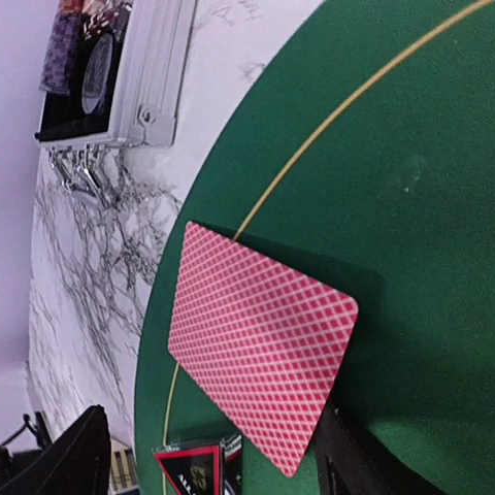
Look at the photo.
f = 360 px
(1) how much further forward from the fingertips to the red-backed card at (x=261, y=332)
(in cm) A rough figure will do. Leave out the unit.
Solution: 3
(2) Sighting down the gripper, is the red-backed card at (x=261, y=332) within 1 centimetre of that line?
Solution: no
